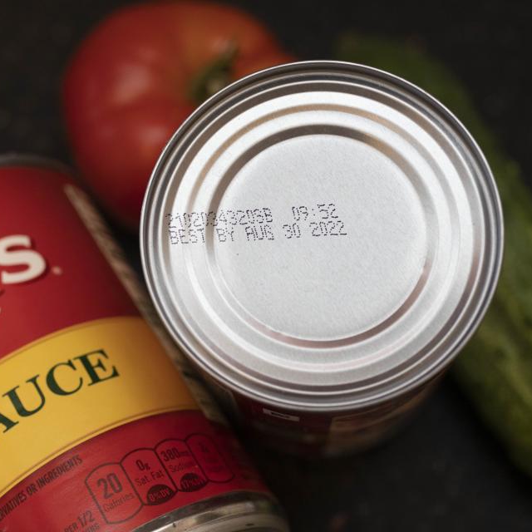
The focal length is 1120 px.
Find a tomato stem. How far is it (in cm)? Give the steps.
Pixel: (214, 75)
Edge pixels: (194, 101), (237, 44)
Apparent size = sqrt((237 - 194)^2 + (101 - 44)^2) = 71 px
Physical size: about 2.1 cm
Depth = focal length * physical size / apparent size = 1120 * 2.1 / 71 = 33.1 cm
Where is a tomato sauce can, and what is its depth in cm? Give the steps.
Pixel: (321, 248)
Edge pixels: (321, 454), (324, 61)
Apparent size = sqrt((324 - 321)^2 + (454 - 61)^2) = 393 px
Physical size: about 8.7 cm
Depth = focal length * physical size / apparent size = 1120 * 8.7 / 393 = 24.8 cm
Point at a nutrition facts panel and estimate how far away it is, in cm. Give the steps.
Pixel: (155, 475)
Edge pixels: (92, 497), (220, 455)
Apparent size = sqrt((220 - 92)^2 + (497 - 455)^2) = 135 px
Physical size: about 3.1 cm
Depth = focal length * physical size / apparent size = 1120 * 3.1 / 135 = 25.7 cm
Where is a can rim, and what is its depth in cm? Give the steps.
Pixel: (486, 264)
Edge pixels: (142, 217), (501, 254)
Apparent size = sqrt((501 - 142)^2 + (254 - 217)^2) = 361 px
Physical size: about 7.8 cm
Depth = focal length * physical size / apparent size = 1120 * 7.8 / 361 = 24.2 cm
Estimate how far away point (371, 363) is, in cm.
24.3
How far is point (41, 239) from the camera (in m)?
0.280
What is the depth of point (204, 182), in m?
0.253
